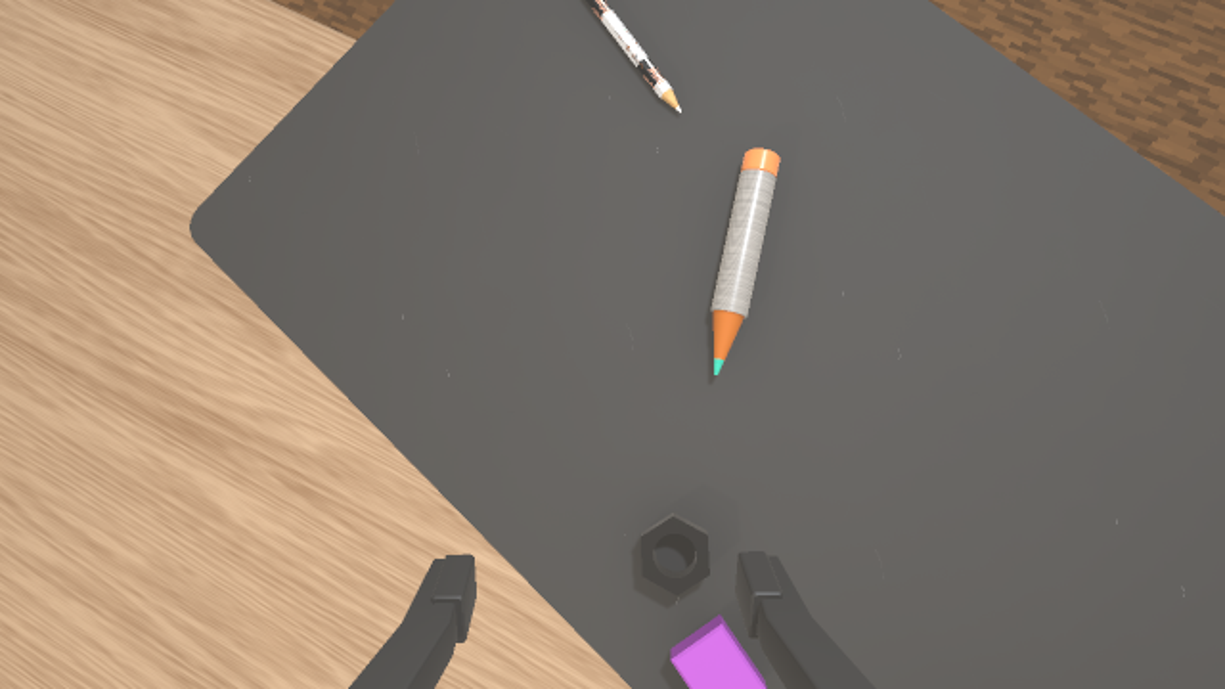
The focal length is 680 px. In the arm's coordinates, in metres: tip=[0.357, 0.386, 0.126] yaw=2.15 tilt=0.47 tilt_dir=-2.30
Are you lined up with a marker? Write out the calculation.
Marker: pixel (743, 249)
Where the gripper would land: (646, 501)
Offset right in the picture ≈ 0.051 m
Offset up in the picture ≈ 0.126 m
Picture right, in the arm's axes = (cos(yaw), sin(yaw)) = (cos(2.15), sin(2.15)) = (-0.547, 0.837)
Picture up, in the arm's axes = (-sin(yaw), cos(yaw)) = (-0.837, -0.547)
Move = offset right * picture right + offset up * picture up = 0.051 * (-0.547, 0.837) + 0.126 * (-0.837, -0.547) = (-0.133, -0.026) m
Target = tip + move = (0.357, 0.386) + (-0.133, -0.026) = (0.224, 0.360) m
Length of the move = sqrt((-0.133)^2 + (-0.026)^2) = 0.136 m
Lined up (within 0.02 m)? 0.136 >= 0.02, so no
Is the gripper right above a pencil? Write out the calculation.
Pencil: pixel (634, 52)
Where the gripper would land: (646, 501)
Offset right in the picture ≈ -0.004 m
Offset up in the picture ≈ 0.240 m
Picture right, in the arm's axes = (cos(yaw), sin(yaw)) = (cos(2.15), sin(2.15)) = (-0.547, 0.837)
Picture up, in the arm's axes = (-sin(yaw), cos(yaw)) = (-0.837, -0.547)
Move = offset right * picture right + offset up * picture up = -0.004 * (-0.547, 0.837) + 0.240 * (-0.837, -0.547) = (-0.199, -0.135) m
Target = tip + move = (0.357, 0.386) + (-0.199, -0.135) = (0.158, 0.251) m
Length of the move = sqrt((-0.199)^2 + (-0.135)^2) = 0.240 m
Lined up (within 0.02 m)? 0.240 >= 0.02, so no
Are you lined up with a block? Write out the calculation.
Block: pixel (714, 659)
Where the gripper would land: (646, 501)
Offset right in the picture ≈ 0.033 m
Offset up in the picture ≈ -0.069 m
Picture right, in the arm's axes = (cos(yaw), sin(yaw)) = (cos(2.15), sin(2.15)) = (-0.547, 0.837)
Picture up, in the arm's axes = (-sin(yaw), cos(yaw)) = (-0.837, -0.547)
Move = offset right * picture right + offset up * picture up = 0.033 * (-0.547, 0.837) + (-0.069) * (-0.837, -0.547) = (0.040, 0.065) m
Target = tip + move = (0.357, 0.386) + (0.040, 0.065) = (0.397, 0.451) m
Length of the move = sqrt(0.040^2 + 0.065^2) = 0.076 m
Lined up (within 0.02 m)? 0.076 >= 0.02, so no
